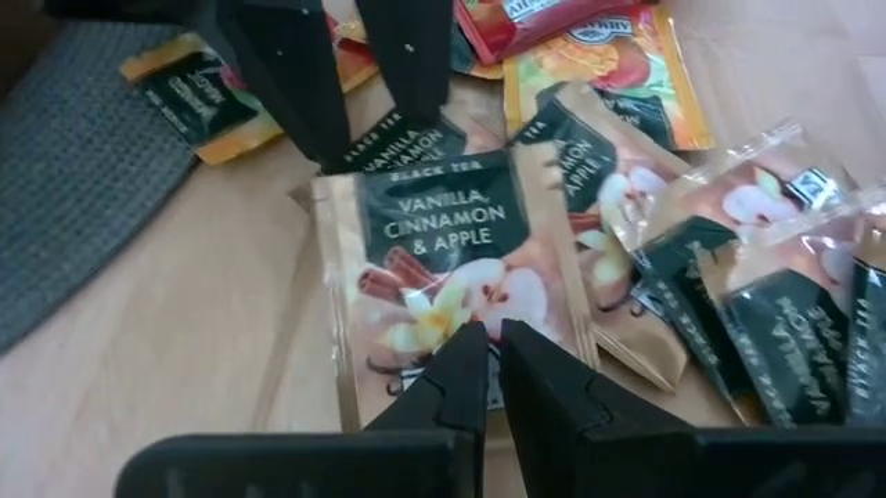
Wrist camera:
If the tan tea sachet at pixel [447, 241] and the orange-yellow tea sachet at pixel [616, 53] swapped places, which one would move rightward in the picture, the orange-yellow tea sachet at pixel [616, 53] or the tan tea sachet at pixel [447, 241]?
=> The tan tea sachet.
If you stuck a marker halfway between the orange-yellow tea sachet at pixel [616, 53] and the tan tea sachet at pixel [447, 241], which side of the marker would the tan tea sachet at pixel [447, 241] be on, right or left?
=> Left.
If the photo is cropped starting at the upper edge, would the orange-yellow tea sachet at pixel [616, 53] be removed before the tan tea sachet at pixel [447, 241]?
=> Yes.
